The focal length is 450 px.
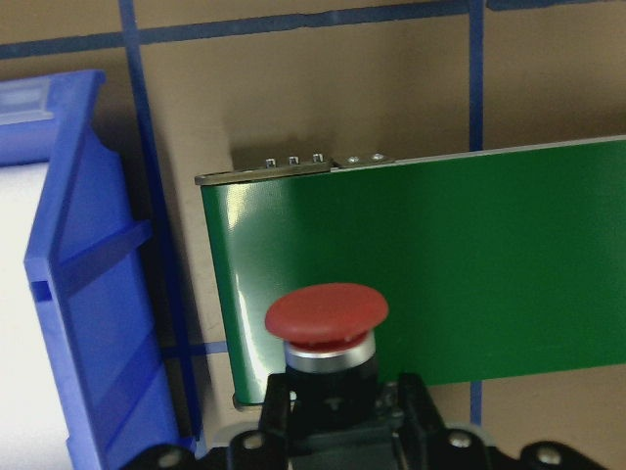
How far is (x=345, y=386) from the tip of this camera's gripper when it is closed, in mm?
19

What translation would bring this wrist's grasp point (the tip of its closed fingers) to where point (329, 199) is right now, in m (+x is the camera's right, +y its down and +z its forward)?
(-0.004, -0.080, 0.112)

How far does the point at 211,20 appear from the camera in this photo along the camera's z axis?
310 mm

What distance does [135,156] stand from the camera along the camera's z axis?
1.087 feet

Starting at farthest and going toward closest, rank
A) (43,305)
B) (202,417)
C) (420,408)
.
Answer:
(202,417) → (43,305) → (420,408)

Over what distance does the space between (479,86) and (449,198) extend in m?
0.104

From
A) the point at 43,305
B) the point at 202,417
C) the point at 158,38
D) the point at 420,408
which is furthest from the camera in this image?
the point at 202,417

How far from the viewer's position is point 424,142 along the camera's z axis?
1.093 ft

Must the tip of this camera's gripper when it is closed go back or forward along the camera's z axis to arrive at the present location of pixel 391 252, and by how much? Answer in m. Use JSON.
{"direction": "forward", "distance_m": 0.122}

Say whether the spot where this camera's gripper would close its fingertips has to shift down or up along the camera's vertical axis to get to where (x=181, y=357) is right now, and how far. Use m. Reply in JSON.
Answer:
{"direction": "down", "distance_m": 0.041}

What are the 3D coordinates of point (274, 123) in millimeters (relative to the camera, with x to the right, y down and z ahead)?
(-30, -82, 328)

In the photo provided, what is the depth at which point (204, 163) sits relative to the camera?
33.3 cm

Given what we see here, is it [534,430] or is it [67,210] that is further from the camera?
[534,430]

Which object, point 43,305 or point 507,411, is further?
point 507,411

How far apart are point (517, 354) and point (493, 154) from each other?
0.134m

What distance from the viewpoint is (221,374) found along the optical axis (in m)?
0.375

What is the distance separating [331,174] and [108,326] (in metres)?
0.164

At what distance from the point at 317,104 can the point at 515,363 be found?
22.4cm

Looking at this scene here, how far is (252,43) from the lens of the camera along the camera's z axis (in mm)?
314

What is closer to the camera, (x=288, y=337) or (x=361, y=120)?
(x=288, y=337)

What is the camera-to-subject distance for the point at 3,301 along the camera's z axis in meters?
0.322

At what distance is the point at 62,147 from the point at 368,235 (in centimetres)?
17.8

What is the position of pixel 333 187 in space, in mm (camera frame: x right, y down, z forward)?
(10, -29, 271)

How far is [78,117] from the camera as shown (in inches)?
9.97

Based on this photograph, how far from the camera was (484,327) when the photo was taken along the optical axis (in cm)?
29.6

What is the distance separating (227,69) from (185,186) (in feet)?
0.294

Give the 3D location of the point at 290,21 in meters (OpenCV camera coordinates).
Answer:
(-0.017, -0.148, 0.311)
